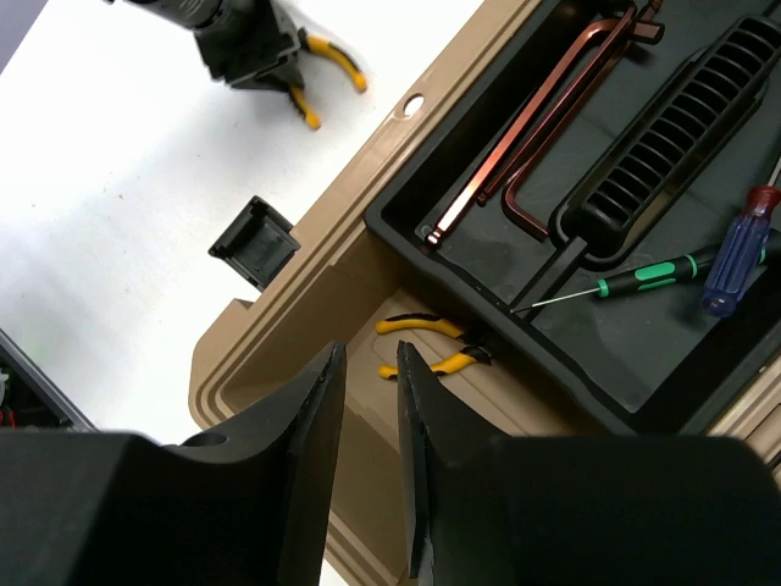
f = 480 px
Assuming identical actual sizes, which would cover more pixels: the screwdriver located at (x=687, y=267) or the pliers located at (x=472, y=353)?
the screwdriver
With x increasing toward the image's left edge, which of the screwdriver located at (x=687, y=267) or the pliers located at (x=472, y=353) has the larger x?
the pliers
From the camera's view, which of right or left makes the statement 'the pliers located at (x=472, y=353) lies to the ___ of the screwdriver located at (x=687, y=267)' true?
left
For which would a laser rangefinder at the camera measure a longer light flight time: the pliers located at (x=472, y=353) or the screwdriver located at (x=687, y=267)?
the pliers
